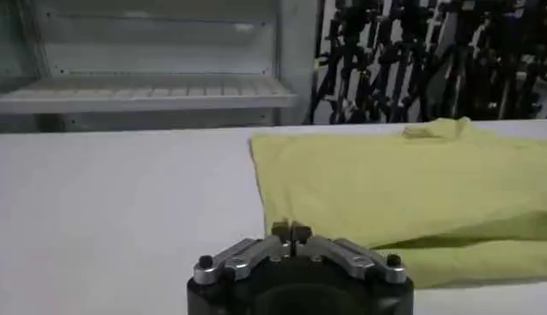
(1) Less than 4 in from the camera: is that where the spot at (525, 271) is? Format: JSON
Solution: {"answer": false}
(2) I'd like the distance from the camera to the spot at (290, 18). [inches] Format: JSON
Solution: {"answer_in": 39.1}
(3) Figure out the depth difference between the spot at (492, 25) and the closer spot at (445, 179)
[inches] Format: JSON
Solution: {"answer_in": 31.6}
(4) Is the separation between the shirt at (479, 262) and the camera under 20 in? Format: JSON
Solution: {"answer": true}
